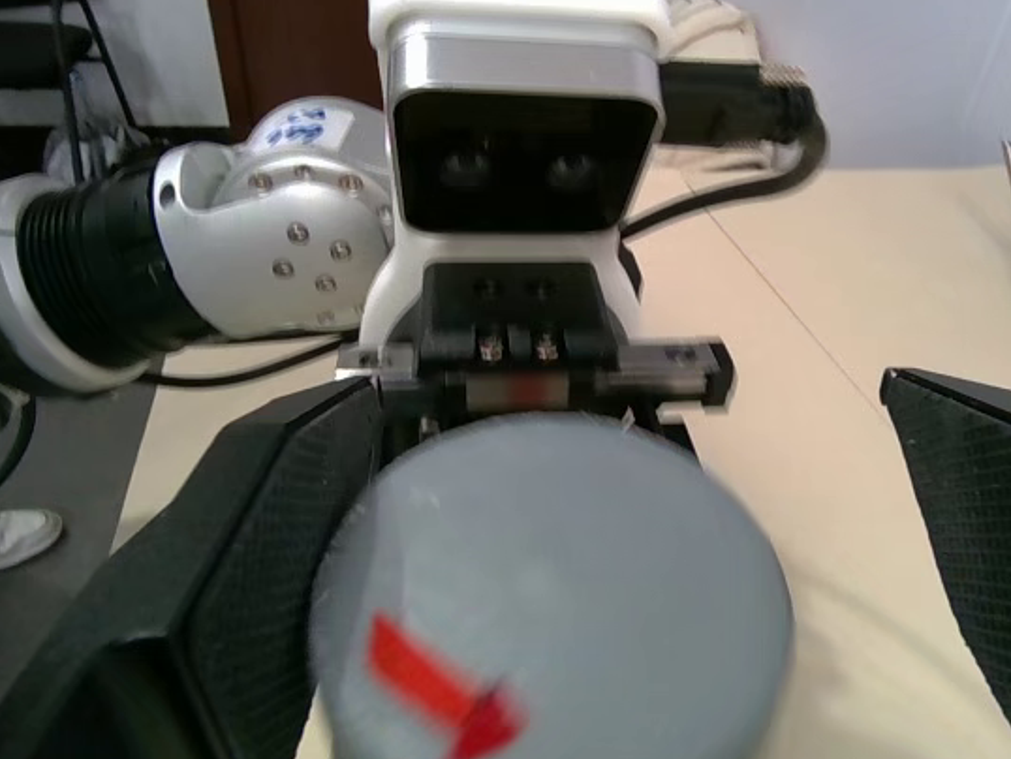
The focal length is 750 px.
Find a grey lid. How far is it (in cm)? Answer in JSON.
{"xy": [559, 553], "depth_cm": 7.5}
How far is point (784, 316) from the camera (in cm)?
50.5
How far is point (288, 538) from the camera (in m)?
0.069
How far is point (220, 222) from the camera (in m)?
0.192
